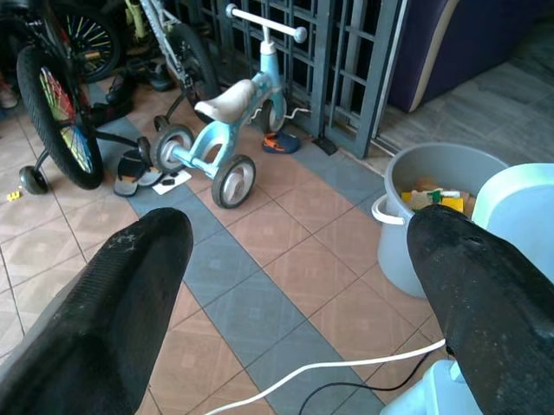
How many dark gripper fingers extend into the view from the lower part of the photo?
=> There are two dark gripper fingers.
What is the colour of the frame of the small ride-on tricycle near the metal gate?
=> Light blue
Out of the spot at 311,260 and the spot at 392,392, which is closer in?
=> the spot at 392,392
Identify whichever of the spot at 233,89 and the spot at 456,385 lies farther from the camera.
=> the spot at 233,89
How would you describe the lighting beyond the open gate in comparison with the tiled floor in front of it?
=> The area beyond the gate is dimmer than the tiled floor in front of it.
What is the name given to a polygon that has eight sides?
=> An octagon
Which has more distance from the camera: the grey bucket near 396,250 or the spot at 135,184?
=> the spot at 135,184
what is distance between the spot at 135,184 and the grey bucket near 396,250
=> 85.4 cm
